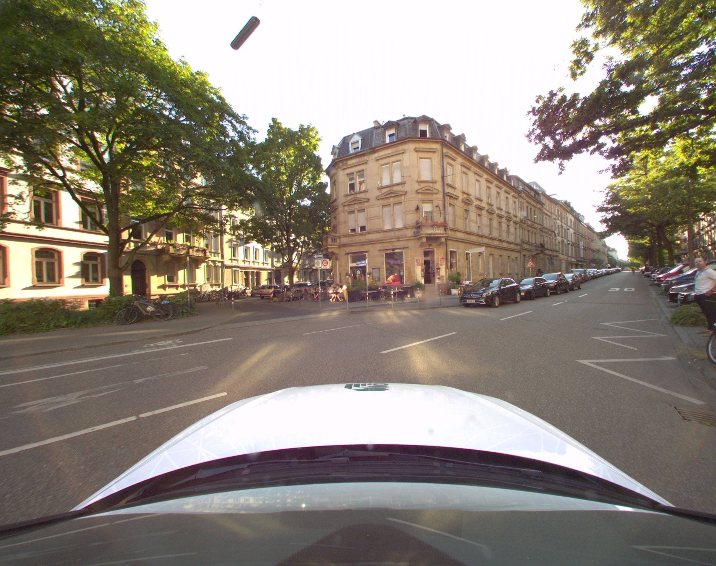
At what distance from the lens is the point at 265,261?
4223cm

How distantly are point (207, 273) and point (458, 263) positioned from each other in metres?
27.1

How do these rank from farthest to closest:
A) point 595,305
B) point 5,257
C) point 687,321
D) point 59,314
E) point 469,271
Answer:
1. point 469,271
2. point 5,257
3. point 595,305
4. point 59,314
5. point 687,321

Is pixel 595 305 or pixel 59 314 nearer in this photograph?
pixel 59 314

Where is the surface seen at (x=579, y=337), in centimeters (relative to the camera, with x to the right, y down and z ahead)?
(534, 136, 661)

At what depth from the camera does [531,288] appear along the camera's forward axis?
1661 centimetres

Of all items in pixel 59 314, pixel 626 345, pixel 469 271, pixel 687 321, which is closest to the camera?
pixel 626 345

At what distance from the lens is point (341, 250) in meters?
24.6

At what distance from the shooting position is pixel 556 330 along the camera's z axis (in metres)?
7.42

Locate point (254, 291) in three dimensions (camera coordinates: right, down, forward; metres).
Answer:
(-13.71, 1.25, 33.83)

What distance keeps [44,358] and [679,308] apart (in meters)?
17.5

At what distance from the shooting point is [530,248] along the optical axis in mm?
37476

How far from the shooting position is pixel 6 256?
1543 centimetres

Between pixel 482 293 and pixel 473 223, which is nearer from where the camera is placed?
pixel 482 293

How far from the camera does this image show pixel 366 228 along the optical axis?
2331 centimetres

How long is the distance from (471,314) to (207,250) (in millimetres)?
28061

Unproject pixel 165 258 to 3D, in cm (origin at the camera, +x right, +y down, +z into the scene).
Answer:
(-1803, -210, 2451)

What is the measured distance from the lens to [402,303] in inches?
658

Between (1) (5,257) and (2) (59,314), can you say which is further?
(1) (5,257)

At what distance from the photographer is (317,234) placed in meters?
38.2

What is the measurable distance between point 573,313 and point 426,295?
36.2 ft

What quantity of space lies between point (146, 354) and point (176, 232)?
24.9 m

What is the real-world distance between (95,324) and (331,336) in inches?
406
